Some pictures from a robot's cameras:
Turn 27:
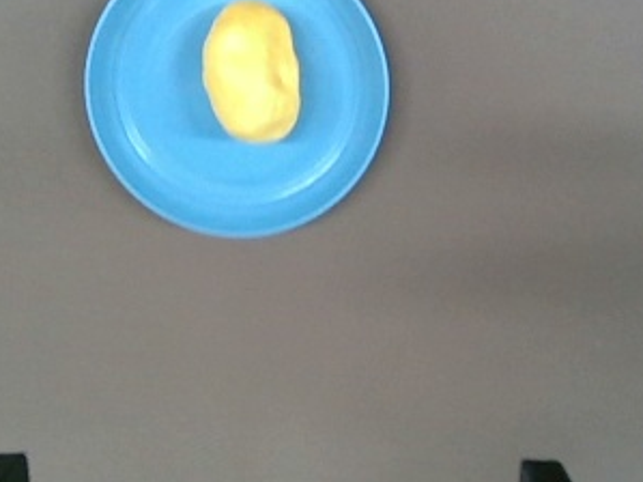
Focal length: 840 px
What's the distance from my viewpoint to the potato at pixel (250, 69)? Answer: 0.498 m
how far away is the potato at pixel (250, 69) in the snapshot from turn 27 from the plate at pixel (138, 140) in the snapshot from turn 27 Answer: 0.110 m
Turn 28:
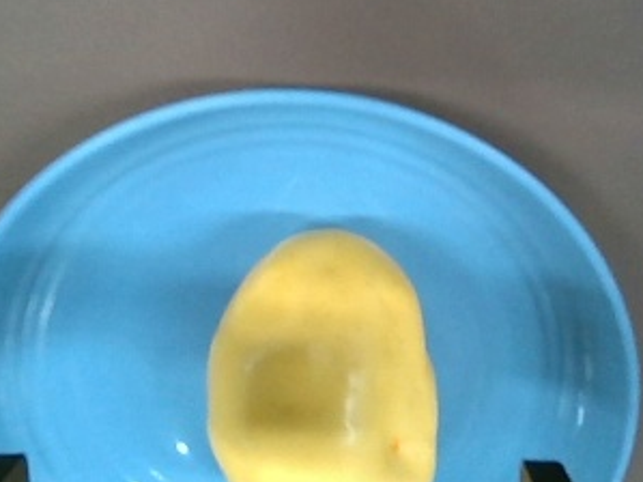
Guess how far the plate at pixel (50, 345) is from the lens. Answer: 0.252 m
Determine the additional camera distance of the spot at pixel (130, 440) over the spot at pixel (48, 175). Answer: 0.049 m
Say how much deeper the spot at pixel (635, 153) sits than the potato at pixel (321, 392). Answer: 0.031 m
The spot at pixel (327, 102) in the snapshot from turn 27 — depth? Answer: 0.559 m
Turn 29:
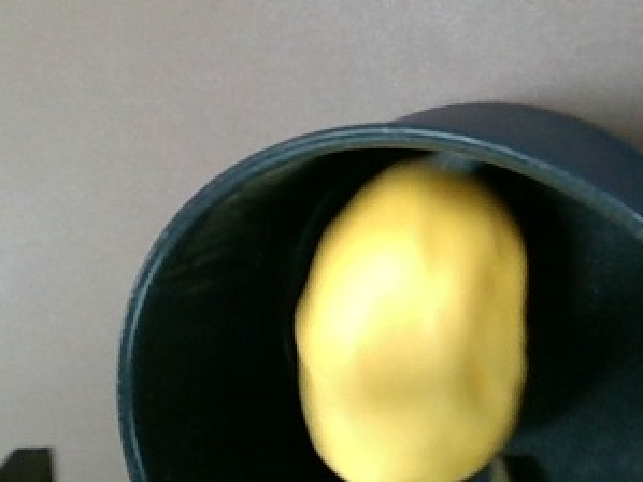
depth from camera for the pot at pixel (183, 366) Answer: 0.247 m
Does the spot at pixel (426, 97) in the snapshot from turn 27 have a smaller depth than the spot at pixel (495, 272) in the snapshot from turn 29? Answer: nope
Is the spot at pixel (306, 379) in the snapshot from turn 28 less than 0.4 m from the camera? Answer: yep
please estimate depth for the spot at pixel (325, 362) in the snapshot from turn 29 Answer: 0.207 m
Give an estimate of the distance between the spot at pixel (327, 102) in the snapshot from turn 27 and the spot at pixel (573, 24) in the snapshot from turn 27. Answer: 0.175 m
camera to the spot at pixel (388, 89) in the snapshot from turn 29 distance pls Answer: 0.267 m
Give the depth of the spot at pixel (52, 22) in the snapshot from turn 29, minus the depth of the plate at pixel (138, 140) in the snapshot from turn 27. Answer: -0.242 m
